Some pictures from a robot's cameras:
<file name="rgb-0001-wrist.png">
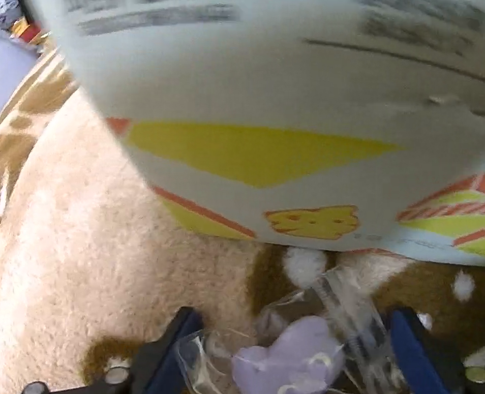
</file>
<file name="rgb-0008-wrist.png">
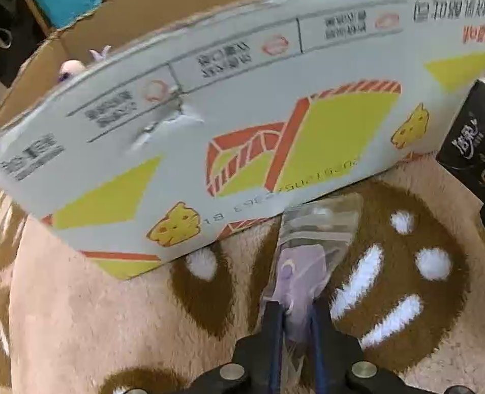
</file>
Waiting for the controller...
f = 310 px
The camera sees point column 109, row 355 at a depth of 6.2 inches.
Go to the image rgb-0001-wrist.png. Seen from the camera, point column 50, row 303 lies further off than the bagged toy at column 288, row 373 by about 1.4 inches.
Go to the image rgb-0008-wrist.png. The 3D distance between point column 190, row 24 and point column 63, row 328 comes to 7.6 inches.
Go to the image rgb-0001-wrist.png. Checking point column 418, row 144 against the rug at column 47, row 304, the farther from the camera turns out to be the rug at column 47, row 304.
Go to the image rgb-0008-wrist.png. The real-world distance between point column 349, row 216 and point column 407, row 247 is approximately 1.5 inches.
